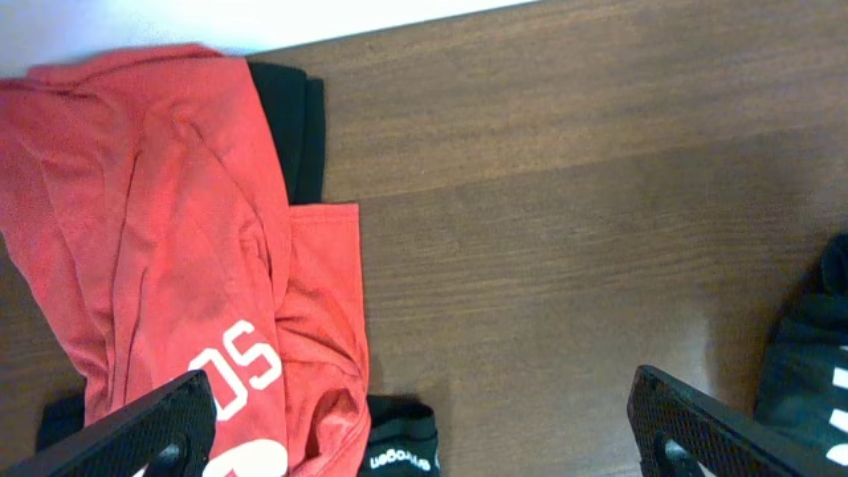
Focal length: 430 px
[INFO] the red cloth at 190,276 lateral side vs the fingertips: Left.
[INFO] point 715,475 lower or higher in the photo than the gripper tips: Lower.
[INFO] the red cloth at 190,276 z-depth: 33.3 centimetres.
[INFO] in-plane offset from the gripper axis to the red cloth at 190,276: Left by 18.2 centimetres and down by 10.0 centimetres.
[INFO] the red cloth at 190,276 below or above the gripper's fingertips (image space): Above.
